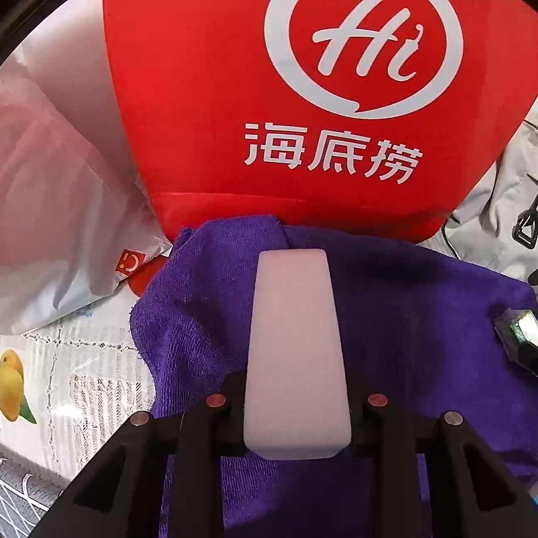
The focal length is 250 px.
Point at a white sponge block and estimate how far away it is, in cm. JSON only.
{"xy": [295, 398], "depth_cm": 6.7}
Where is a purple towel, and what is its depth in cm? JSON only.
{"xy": [417, 311], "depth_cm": 18.3}
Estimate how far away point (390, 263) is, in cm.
17.2
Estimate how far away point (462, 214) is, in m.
0.202
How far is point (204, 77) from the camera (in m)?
0.074
